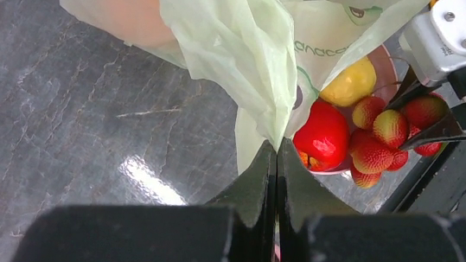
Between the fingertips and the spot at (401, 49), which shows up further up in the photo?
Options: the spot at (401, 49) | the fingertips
the spot at (401, 49)
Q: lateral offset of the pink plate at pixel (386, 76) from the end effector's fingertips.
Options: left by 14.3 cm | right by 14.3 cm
right by 14.3 cm
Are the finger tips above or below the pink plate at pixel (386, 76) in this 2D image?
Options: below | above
below
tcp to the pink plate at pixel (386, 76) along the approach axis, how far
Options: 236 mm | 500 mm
236 mm
